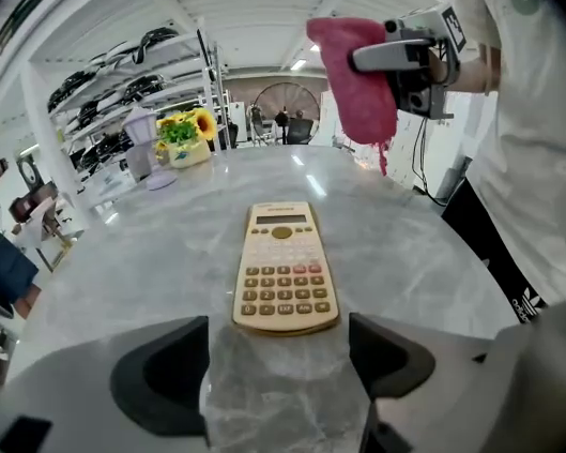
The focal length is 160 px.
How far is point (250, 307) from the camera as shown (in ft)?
0.320

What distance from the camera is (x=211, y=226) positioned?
0.200 meters

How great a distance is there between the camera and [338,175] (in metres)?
0.343

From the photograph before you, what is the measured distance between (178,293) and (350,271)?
15.9 centimetres

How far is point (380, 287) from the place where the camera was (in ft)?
0.414

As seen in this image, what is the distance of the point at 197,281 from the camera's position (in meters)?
0.133

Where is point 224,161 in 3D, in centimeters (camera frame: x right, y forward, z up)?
(-17.5, 45.3, 19.8)

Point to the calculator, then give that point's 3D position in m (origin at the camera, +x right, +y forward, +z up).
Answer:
[286, 271], at (0.003, 0.121, -0.035)

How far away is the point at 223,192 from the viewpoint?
0.920 ft

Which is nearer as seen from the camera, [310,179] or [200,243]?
[200,243]

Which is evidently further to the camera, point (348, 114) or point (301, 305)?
point (348, 114)

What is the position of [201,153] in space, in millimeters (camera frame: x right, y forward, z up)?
(-244, 439, 224)

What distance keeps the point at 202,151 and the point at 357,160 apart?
0.470m

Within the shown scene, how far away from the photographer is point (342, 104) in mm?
154

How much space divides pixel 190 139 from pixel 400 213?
19.78 inches

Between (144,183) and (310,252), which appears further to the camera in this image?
(144,183)

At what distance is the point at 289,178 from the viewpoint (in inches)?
12.71

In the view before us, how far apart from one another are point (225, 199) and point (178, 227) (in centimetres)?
8.8
